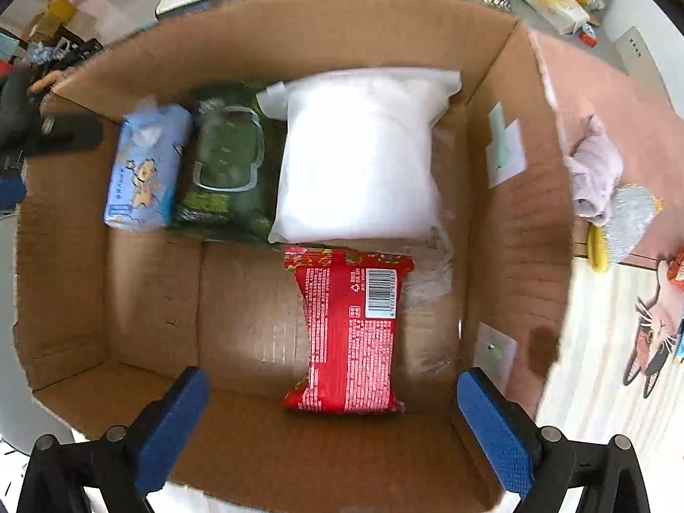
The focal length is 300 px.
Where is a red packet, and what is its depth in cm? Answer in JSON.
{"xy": [349, 333], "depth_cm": 16.9}
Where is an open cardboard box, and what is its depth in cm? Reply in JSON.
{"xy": [518, 227], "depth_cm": 13.5}
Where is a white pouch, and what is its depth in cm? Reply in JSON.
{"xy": [358, 159], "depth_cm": 13.8}
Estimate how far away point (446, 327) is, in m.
0.196
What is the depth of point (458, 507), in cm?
10.4
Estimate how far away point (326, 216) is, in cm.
15.3
